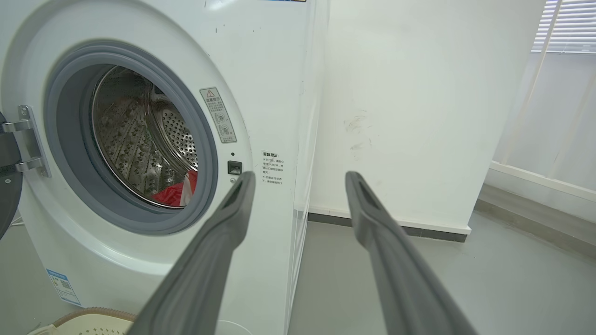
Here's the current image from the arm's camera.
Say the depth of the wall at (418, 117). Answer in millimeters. 854 millimeters.
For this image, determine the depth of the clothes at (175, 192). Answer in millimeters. 630 millimeters.
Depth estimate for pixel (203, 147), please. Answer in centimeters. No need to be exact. 35 centimeters.
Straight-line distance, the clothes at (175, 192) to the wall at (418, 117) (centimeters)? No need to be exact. 86 centimeters.
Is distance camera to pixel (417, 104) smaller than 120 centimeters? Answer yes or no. Yes.
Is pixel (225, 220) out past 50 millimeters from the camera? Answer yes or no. Yes.
